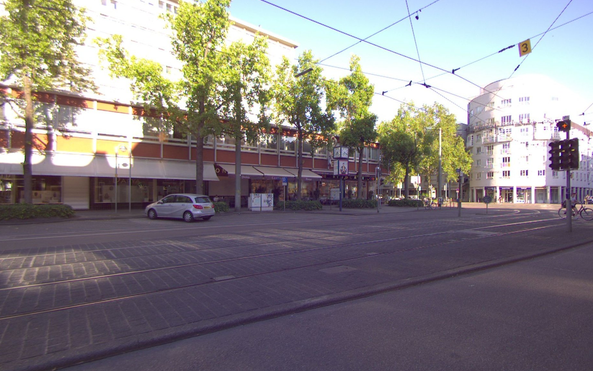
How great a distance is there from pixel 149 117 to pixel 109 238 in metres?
17.5

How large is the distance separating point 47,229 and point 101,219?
13.5 feet

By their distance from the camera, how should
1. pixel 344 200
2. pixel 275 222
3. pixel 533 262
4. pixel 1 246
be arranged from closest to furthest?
1. pixel 533 262
2. pixel 1 246
3. pixel 275 222
4. pixel 344 200

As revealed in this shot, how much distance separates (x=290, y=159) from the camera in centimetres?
3341

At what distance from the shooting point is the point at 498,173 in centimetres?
6630

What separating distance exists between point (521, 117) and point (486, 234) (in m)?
67.3

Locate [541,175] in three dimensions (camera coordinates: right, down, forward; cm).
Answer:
(4960, -189, 6314)

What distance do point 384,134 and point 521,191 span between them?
4718cm

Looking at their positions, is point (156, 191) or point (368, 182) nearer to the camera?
point (156, 191)

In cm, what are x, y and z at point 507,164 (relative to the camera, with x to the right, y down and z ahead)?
(4391, -412, 6520)

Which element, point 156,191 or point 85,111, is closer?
point 85,111

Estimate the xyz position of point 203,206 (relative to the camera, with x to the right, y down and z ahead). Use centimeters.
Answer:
(-539, 118, 1857)

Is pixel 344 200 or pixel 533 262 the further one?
pixel 344 200

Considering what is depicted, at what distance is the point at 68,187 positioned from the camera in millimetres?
23956

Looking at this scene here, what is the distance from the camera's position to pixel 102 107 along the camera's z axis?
77.0ft

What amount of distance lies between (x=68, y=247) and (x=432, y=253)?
8.85 meters

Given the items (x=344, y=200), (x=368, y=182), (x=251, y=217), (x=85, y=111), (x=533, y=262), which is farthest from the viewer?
(x=368, y=182)

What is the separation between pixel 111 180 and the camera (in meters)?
25.5

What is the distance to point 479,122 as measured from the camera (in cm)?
6964

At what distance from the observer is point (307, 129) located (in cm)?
3060

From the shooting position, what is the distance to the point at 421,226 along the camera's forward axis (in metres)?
12.7

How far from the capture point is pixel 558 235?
34.0ft

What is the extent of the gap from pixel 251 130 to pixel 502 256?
1909 centimetres
